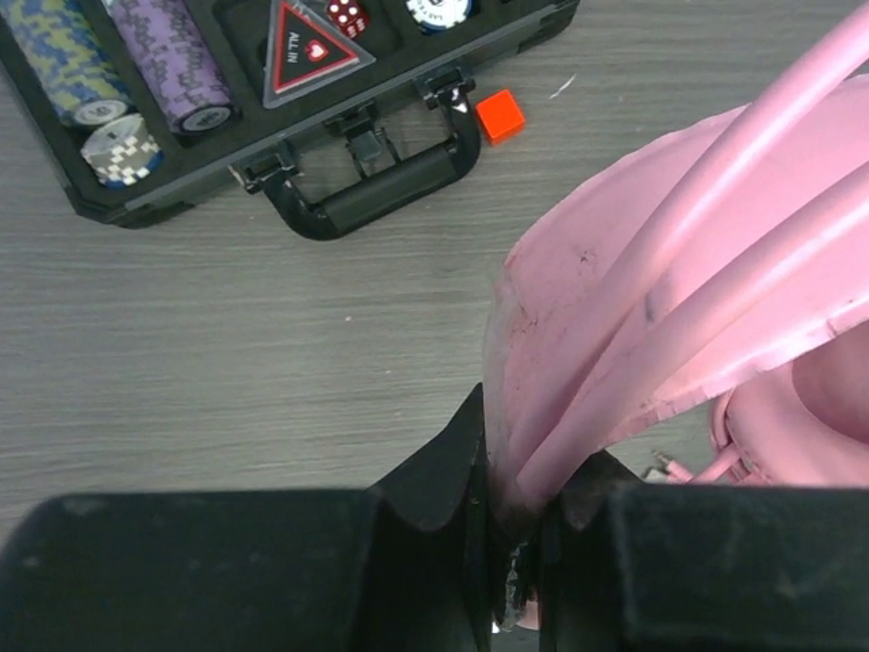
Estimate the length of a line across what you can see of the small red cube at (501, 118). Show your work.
True size: about 2.9 cm
Endpoints: (489, 95), (510, 136)
Size in pixels = sqrt((510 - 489)^2 + (136 - 95)^2) = 46 px
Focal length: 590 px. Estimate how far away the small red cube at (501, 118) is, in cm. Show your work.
Distance from the camera = focal length * true size / size in pixels = 590 * 2.9 / 46 = 37.2 cm
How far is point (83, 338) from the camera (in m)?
0.385
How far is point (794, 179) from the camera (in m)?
0.088
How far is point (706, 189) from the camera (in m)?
0.084
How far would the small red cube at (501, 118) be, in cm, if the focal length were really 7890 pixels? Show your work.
Distance from the camera = focal length * true size / size in pixels = 7890 * 2.9 / 46 = 497.4 cm
